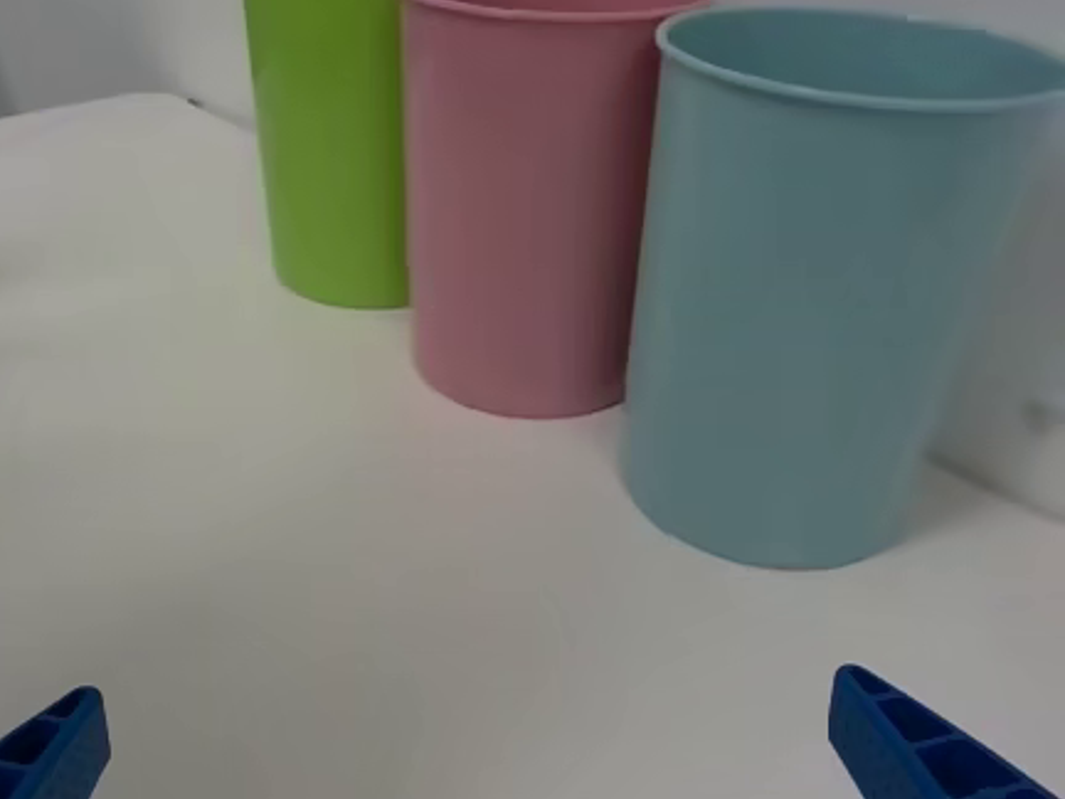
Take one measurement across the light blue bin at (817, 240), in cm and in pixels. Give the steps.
Real size ≈ 25.8 cm
Edge pixels: (816, 565), (865, 14)
Size in the image = √((865 - 816)² + (565 - 14)²) = 553 px
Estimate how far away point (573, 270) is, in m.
0.50
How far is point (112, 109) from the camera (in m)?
1.01
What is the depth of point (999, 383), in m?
0.49
